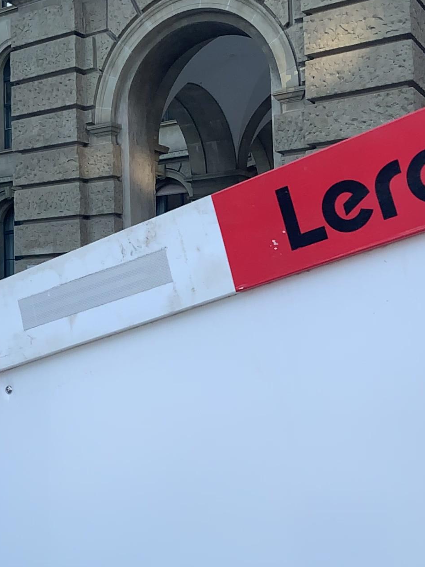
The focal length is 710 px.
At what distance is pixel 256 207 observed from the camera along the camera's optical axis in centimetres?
99

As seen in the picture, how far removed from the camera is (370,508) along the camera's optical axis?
0.92 m

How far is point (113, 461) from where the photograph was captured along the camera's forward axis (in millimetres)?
1125

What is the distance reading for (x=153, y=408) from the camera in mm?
1091

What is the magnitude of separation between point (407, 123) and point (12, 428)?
2.68 feet

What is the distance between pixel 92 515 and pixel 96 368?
0.23m

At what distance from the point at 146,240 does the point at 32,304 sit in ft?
0.78

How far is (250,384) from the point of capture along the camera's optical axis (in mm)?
1008

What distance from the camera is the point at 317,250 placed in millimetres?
939

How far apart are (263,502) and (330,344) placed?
0.24m

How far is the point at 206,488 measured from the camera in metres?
1.04

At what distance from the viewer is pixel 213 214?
103cm

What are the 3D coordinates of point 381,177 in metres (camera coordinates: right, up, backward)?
(0.21, 0.14, -0.90)

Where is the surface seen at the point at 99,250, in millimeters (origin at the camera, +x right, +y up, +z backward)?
(-177, 51, -1124)

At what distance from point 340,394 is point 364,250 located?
192 mm

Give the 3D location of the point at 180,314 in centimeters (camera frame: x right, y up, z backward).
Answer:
(-5, -5, -107)

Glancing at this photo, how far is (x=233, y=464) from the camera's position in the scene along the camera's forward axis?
3.34 ft
